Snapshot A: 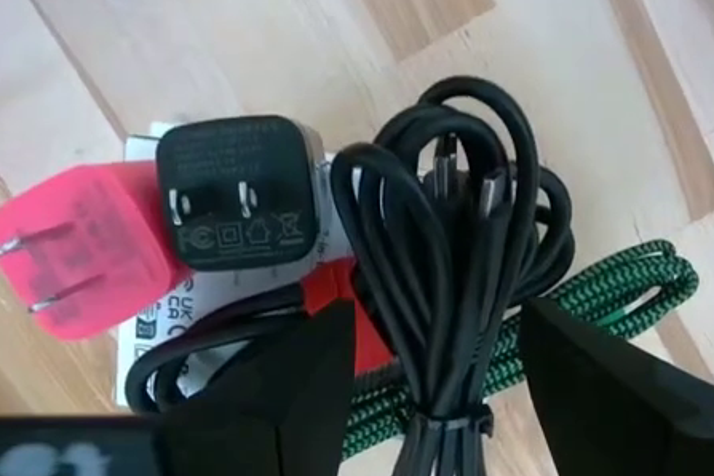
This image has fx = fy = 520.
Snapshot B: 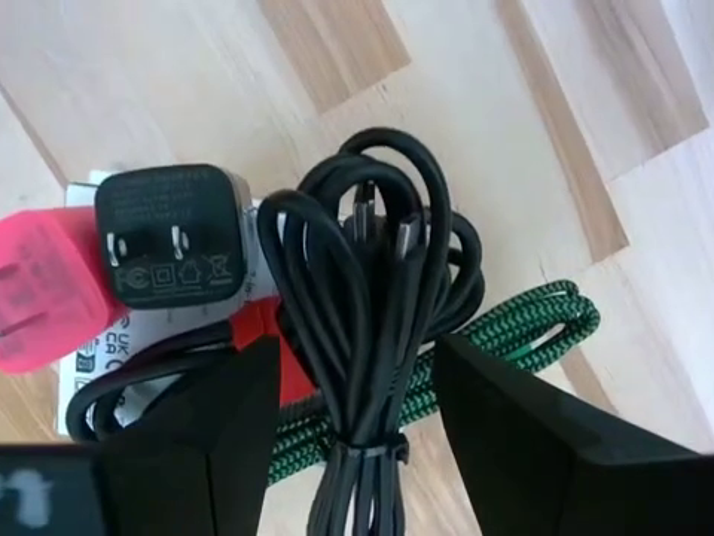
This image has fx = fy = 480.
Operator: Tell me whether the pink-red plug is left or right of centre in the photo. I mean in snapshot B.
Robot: left
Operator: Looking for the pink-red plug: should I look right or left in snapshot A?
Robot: left
